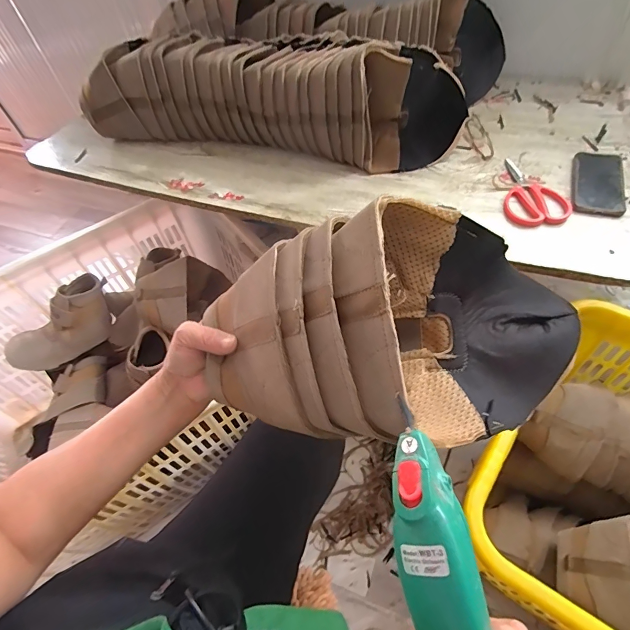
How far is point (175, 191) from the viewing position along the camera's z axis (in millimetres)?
774

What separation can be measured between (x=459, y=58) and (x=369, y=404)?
87.7cm

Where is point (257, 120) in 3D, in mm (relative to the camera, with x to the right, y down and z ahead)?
(-109, -375, 773)

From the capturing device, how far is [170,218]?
1017mm

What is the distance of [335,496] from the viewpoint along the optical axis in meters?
0.885

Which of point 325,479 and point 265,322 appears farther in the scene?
point 325,479

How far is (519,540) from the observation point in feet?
2.263

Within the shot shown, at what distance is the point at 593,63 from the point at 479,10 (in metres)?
0.327

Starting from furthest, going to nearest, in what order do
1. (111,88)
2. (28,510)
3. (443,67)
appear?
(111,88) > (443,67) > (28,510)

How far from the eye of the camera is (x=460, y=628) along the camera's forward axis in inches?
7.99

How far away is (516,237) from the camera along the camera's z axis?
60.2cm

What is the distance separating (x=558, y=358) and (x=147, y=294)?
76.1cm

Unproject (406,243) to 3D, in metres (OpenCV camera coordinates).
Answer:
(0.076, -0.057, 0.316)

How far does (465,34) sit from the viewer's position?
0.812 m

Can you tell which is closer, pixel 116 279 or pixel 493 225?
pixel 493 225

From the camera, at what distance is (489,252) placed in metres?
0.337

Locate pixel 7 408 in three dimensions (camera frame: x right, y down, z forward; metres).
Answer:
(-0.843, 0.259, 1.079)

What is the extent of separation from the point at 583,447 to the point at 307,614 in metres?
0.519

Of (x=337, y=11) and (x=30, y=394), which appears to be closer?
(x=337, y=11)

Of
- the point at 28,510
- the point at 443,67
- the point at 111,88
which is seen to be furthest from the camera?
the point at 111,88

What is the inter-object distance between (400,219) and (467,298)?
0.100 metres

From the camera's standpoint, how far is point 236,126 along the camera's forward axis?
0.809 m

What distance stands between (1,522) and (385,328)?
0.354 metres
